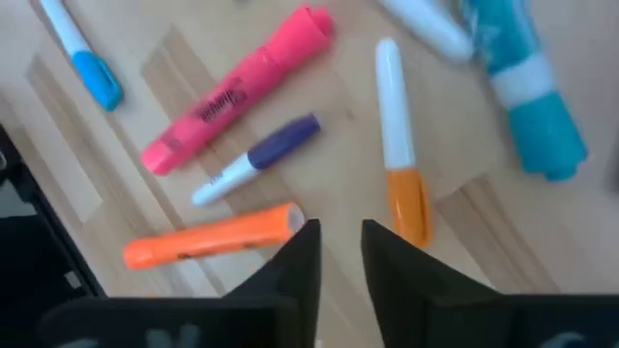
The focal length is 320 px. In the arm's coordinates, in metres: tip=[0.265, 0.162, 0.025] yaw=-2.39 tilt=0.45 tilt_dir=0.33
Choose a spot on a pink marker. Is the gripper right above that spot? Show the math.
Pink marker: at (300, 40)
Going straight down, the gripper lands at: (365, 205)
Offset right in the picture ~ -0.026 m
Offset up in the picture ~ 0.068 m
Picture right, in the arm's axes = (cos(yaw), sin(yaw)) = (cos(-2.39), sin(-2.39)) = (-0.731, -0.683)
Picture up, in the arm's axes = (-sin(yaw), cos(yaw)) = (0.683, -0.731)
Move = offset right * picture right + offset up * picture up = -0.026 * (-0.731, -0.683) + 0.068 * (0.683, -0.731) = (0.065, -0.032) m
Goal = tip + move = (0.265, 0.162) + (0.065, -0.032) = (0.330, 0.130) m
Distance to move = sqrt(0.065**2 + (-0.032)**2) = 0.072 m
Lined up (within 0.02 m)? 0.072 >= 0.02, so no
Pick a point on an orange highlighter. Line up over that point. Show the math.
Orange highlighter: at (263, 228)
Going straight down, the gripper lands at: (365, 205)
Offset right in the picture ~ -0.046 m
Offset up in the picture ~ -0.014 m
Picture right, in the arm's axes = (cos(yaw), sin(yaw)) = (cos(-2.39), sin(-2.39)) = (-0.731, -0.683)
Picture up, in the arm's axes = (-sin(yaw), cos(yaw)) = (0.683, -0.731)
Move = offset right * picture right + offset up * picture up = -0.046 * (-0.731, -0.683) + (-0.014) * (0.683, -0.731) = (0.024, 0.042) m
Goal = tip + move = (0.265, 0.162) + (0.024, 0.042) = (0.289, 0.204) m
Distance to move = sqrt(0.024**2 + 0.042**2) = 0.048 m
Lined up before the move (within 0.02 m)? 0.048 >= 0.02, so no
